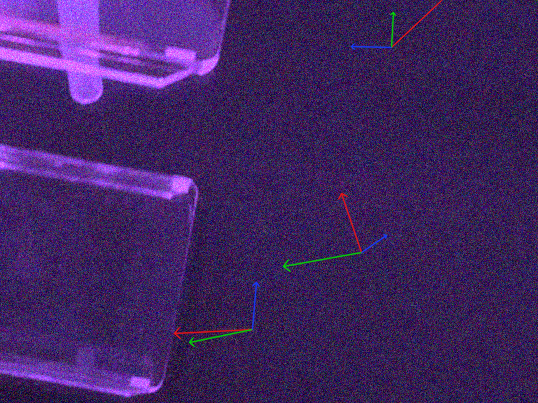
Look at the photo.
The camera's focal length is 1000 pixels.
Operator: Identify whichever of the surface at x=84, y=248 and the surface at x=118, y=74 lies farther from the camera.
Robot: the surface at x=84, y=248
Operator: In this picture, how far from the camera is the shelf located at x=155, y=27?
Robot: 22.9 centimetres
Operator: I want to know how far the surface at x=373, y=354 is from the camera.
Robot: 40.0 centimetres
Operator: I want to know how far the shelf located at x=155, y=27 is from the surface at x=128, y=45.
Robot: 0.8 centimetres
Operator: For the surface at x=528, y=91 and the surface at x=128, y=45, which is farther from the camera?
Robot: the surface at x=528, y=91
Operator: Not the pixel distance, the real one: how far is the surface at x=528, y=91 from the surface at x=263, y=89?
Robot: 12.5 centimetres
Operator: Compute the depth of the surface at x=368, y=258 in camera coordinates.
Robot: 42.3 centimetres
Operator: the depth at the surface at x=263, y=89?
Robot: 46.1 centimetres
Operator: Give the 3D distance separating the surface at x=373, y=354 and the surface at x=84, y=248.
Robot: 12.3 centimetres
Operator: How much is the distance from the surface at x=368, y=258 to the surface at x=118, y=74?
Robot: 21.5 centimetres
